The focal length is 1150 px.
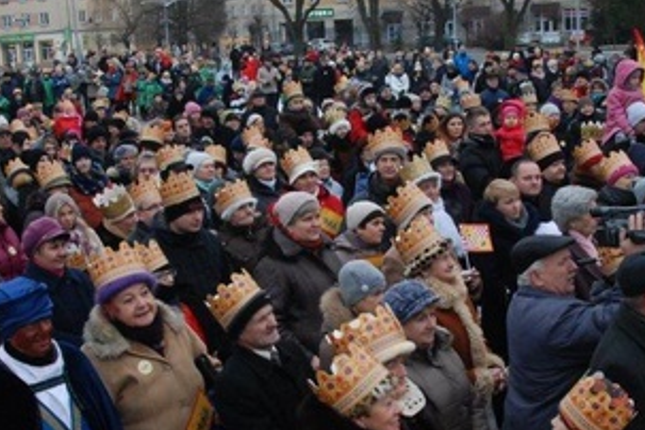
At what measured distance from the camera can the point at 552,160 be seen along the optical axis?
10.1 m

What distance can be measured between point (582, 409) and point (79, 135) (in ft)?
49.5

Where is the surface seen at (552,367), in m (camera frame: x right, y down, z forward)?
(1.03, 0.68, 5.04)

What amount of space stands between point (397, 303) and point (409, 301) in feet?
0.18

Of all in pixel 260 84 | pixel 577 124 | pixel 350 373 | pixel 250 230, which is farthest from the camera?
pixel 260 84

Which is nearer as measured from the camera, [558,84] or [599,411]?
[599,411]

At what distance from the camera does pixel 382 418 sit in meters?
3.64

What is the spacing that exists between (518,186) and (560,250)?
4.07 meters

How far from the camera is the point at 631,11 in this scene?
3345 cm

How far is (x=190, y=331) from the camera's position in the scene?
558cm

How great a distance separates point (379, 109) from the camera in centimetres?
1657

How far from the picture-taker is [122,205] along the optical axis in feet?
29.4

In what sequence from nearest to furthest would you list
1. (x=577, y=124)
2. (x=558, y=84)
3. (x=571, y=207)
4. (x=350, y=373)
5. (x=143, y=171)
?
(x=350, y=373)
(x=571, y=207)
(x=143, y=171)
(x=577, y=124)
(x=558, y=84)

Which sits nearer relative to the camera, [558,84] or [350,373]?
[350,373]

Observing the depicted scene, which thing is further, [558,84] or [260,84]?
[260,84]

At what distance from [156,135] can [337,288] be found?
9425 mm

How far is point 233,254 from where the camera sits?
815 cm

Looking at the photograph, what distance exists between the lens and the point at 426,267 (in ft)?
19.5

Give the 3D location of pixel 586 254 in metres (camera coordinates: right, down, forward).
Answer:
(1.54, 0.23, 6.62)

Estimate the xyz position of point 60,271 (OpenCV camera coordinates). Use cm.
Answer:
(-156, 34, 694)

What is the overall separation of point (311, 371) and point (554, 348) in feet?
3.55

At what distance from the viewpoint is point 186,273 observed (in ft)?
25.0

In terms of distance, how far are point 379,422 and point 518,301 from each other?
1742 millimetres
